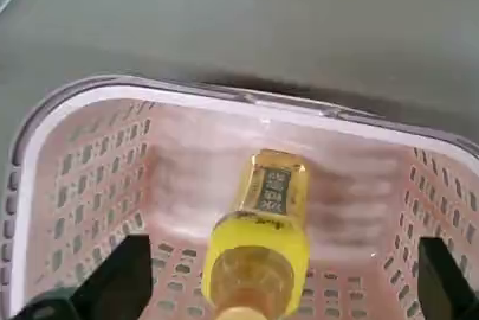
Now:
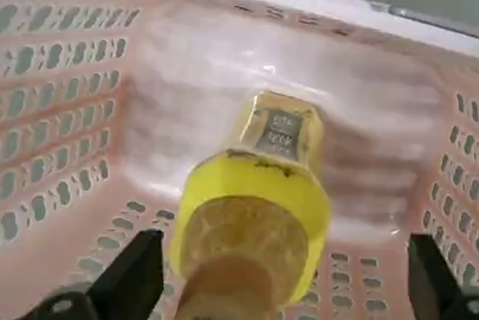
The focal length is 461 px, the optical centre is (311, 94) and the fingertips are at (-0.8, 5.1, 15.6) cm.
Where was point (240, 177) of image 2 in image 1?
[246, 232]
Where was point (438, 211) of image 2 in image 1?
[404, 235]
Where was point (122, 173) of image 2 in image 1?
[152, 221]
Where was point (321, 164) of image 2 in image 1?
[308, 205]
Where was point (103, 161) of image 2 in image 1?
[138, 214]
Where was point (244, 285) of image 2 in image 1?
[253, 305]
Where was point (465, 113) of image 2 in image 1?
[418, 158]
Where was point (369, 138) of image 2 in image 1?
[347, 179]
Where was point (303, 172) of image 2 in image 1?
[289, 224]
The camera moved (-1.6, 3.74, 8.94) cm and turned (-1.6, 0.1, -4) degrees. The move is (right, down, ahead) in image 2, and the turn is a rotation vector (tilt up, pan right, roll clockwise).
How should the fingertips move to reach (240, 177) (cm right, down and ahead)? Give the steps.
In image 1: (246, 232)
Lens distortion: small
Without the rotation = (246, 232) rotated by (1.6, -0.1, 4) degrees = (237, 213)
Shift in y = 213 − 177 = 36 px
Pixels from centre = 213 − 94 = 119 px
Depth = (focal length × move down − pixels from centre × move ahead) ÷ shift = (461 × 3.74 − 119 × 8.94) ÷ 36 = (1724.14 − 1063.86) ÷ 36 = 660.28 ÷ 36 = 18.3 cm
Right of the camera = (x − centre x) × depth ÷ focal length = (240 − 311) × 18.3 ÷ 461 = -2.8 cm
Down from the camera = (y − centre y) × depth ÷ focal length = (177 − 94) × 18.3 ÷ 461 = 3.3 cm
From the fingertips = (right, down, depth) − fingertips = (-2.8, 3.3, 18.3) − (-0.8, 5.1, 15.6) = (-2.0, -1.8, 2.7) cm
Is that point where the fingertips would close? no
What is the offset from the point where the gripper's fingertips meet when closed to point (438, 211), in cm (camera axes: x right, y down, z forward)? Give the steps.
In image 1: (404, 235)
Lens distortion: small
Without the rotation = (404, 235) rotated by (1.6, -0.1, 4) degrees = (393, 227)
Shift in x = 393 − 438 = -45 px
Pixels from centre = 393 − 311 = 82 px
Depth = (focal length × move right − pixels from centre × move ahead) ÷ shift = (461 × (-1.6) − 82 × 8.94) ÷ (-45) = (-737.6 − 733.08) ÷ (-45) = -1470.68 ÷ (-45) = 32.7 cm
Right of the camera = (x − centre x) × depth ÷ focal length = (438 − 311) × 32.7 ÷ 461 = 9.0 cm
Down from the camera = (y − centre y) × depth ÷ focal length = (211 − 94) × 32.7 ÷ 461 = 8.3 cm
From the fingertips = (right, down, depth) − fingertips = (9.0, 8.3, 32.7) − (-0.8, 5.1, 15.6) = (9.8, 3.2, 17.1) cm
Is that point where the fingertips would close? no
